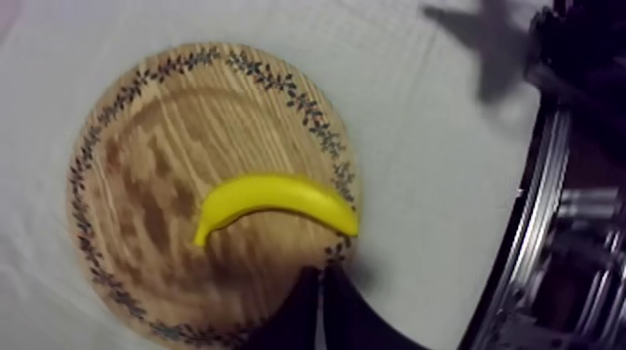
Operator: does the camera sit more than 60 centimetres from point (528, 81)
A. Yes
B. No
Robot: B.
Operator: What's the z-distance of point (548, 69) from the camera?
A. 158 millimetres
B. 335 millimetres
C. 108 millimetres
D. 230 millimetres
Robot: B.
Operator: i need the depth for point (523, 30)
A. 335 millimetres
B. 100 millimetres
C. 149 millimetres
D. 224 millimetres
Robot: A.
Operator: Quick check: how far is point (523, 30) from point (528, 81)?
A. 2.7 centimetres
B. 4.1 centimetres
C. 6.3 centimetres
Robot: C.
